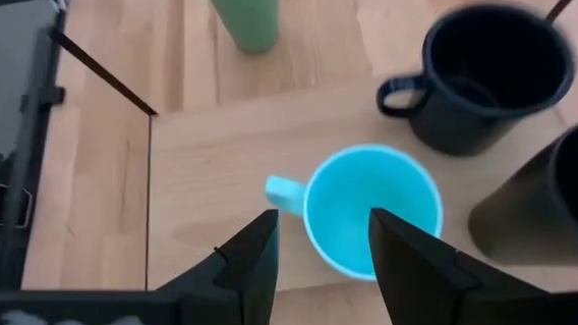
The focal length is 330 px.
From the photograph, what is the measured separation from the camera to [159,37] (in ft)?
1.51

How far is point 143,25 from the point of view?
1.545ft

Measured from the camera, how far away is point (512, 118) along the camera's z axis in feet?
0.72

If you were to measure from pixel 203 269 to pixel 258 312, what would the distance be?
0.02 metres

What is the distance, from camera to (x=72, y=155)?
0.41 meters

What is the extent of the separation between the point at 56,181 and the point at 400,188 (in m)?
0.40

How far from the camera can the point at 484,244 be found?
256mm

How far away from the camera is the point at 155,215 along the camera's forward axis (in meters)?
0.32

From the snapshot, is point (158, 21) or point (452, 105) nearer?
point (452, 105)

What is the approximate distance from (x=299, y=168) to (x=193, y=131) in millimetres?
120

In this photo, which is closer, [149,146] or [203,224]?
[203,224]

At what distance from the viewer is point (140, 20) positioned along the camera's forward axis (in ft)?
1.56

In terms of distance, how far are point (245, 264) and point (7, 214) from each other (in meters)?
0.41

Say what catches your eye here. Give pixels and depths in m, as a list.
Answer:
- blue mug [346,205]: 0.279 m

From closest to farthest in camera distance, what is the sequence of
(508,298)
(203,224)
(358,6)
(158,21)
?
(508,298) < (203,224) < (358,6) < (158,21)

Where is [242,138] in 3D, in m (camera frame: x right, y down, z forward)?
(-0.047, -0.025, 0.337)

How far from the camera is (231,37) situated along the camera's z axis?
1.455 ft

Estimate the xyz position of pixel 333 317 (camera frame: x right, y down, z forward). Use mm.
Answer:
(42, 146, 307)
